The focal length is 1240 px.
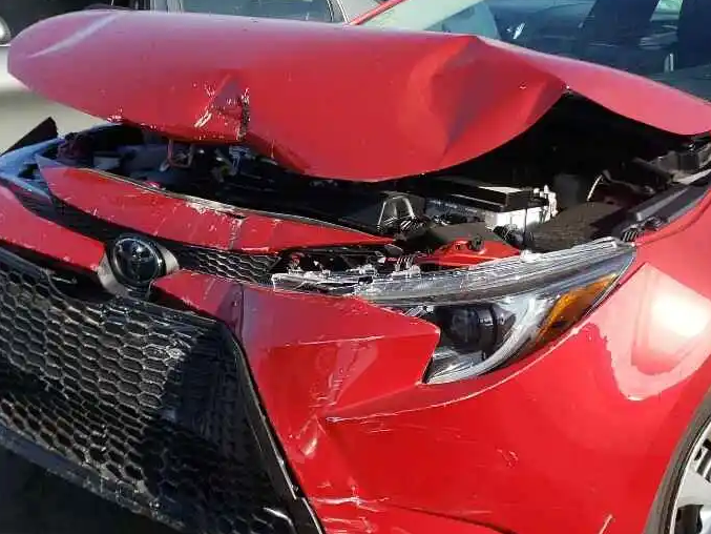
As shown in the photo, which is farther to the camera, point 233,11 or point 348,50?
point 233,11

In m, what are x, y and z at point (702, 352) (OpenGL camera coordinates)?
(0.71, -0.18, -2.50)

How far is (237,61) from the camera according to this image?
284cm

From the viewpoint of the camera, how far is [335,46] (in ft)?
9.48

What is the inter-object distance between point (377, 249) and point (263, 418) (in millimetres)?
458

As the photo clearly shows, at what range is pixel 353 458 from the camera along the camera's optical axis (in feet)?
7.62

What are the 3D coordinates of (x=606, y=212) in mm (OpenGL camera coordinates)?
(543, 117, -2645)

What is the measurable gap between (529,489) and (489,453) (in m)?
0.12

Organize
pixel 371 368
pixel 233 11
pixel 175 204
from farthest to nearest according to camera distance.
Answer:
pixel 233 11 > pixel 175 204 > pixel 371 368

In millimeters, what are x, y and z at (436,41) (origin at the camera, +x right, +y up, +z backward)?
(183, 508, -2779)

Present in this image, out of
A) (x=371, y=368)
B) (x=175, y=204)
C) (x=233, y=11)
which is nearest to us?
(x=371, y=368)

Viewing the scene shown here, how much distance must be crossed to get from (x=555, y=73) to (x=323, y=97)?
504 mm

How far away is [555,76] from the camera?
253 cm

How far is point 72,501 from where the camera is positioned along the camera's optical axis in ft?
11.4

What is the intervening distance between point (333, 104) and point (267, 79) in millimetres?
189

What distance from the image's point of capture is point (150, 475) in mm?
2587

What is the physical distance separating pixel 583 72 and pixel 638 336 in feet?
1.96

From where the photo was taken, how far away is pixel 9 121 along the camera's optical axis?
498cm

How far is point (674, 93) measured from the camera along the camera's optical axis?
9.07 ft

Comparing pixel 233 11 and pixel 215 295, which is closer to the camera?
pixel 215 295

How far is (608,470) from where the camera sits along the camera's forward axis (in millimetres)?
2394

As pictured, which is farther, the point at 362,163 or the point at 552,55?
the point at 552,55

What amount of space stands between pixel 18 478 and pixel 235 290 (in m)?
1.44
